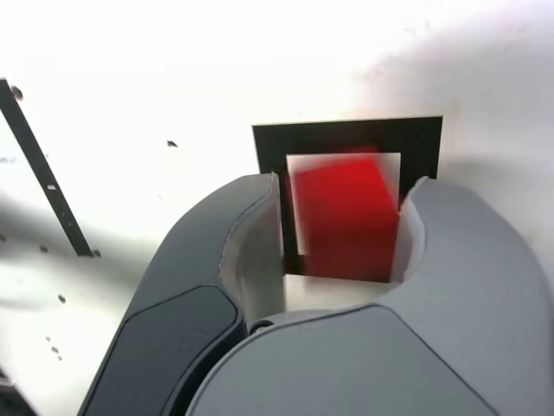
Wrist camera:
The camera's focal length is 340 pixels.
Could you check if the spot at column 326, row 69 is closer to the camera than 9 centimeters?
nope
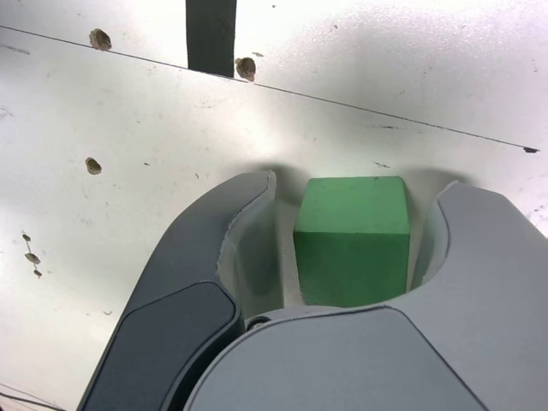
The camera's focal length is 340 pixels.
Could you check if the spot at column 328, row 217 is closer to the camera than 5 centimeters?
nope
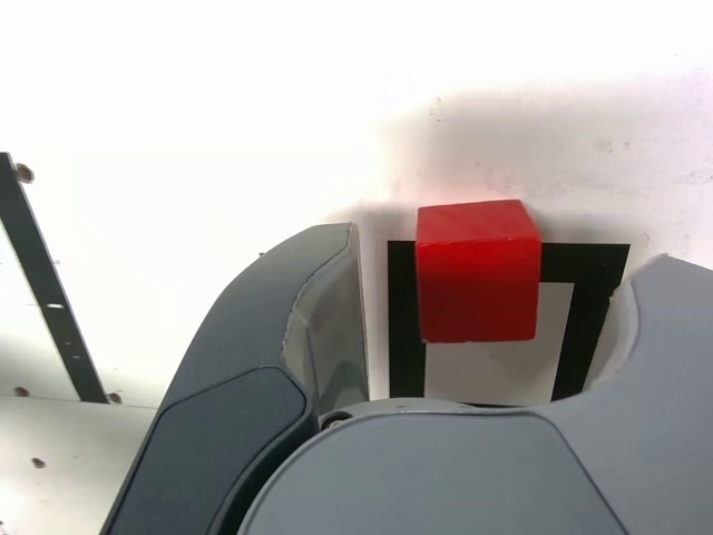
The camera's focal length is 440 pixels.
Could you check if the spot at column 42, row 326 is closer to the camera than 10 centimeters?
nope
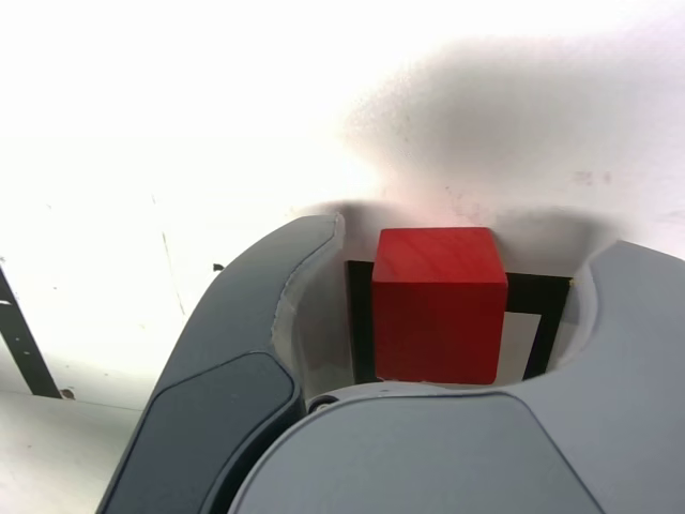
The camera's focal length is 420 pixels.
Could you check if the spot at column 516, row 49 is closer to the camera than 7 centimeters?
nope
